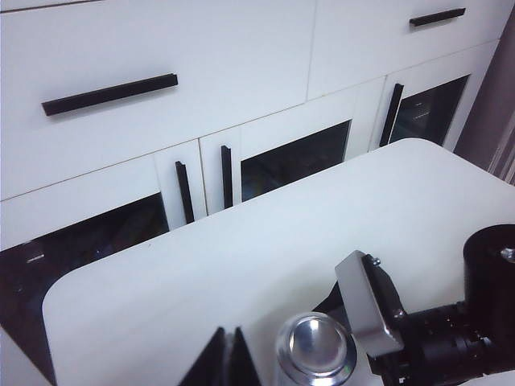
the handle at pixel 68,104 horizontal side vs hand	left
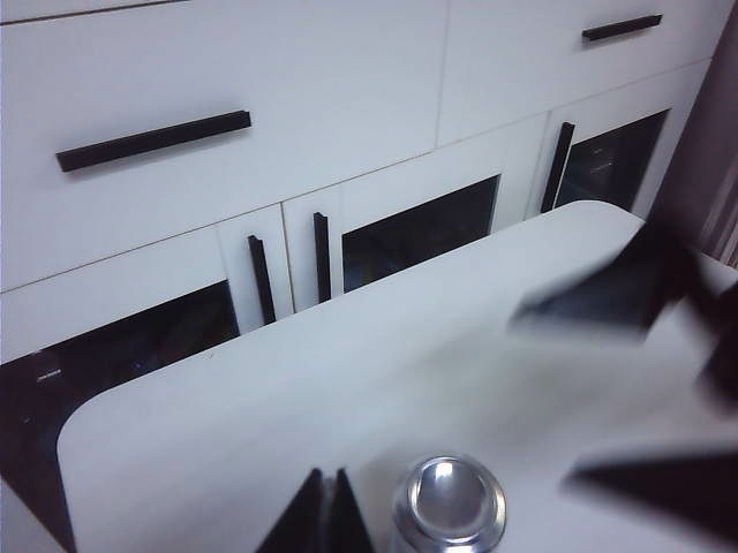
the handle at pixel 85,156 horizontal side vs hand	left
